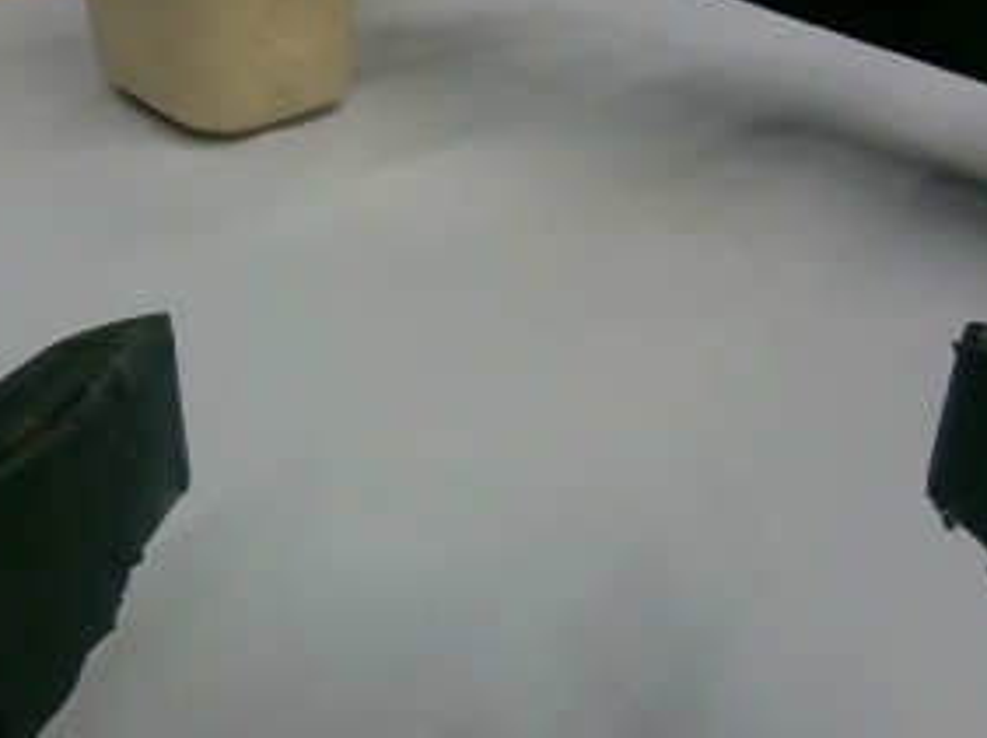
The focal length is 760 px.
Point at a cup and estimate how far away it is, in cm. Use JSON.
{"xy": [222, 5], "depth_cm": 25.9}
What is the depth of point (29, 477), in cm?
6.1
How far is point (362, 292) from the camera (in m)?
0.236
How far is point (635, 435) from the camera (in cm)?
20.6
